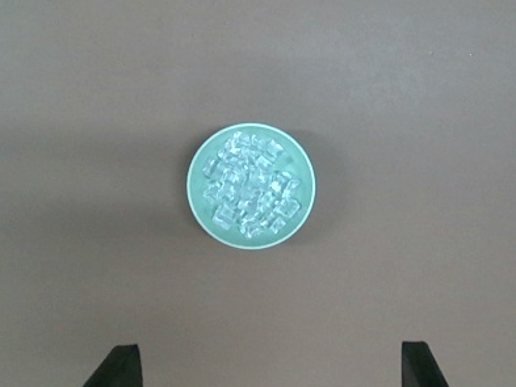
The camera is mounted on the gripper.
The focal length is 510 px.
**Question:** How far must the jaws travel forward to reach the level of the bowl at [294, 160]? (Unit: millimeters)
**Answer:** 408 millimeters

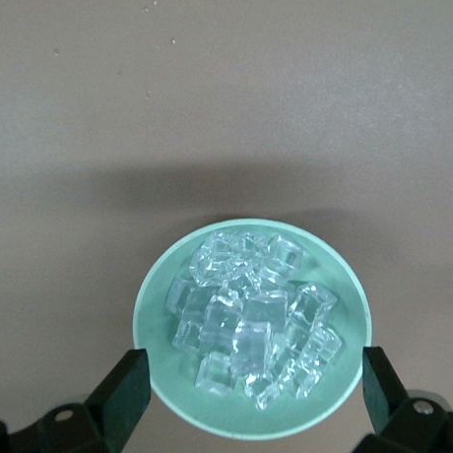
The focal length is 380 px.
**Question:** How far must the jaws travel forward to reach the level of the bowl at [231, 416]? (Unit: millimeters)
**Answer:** 67 millimeters

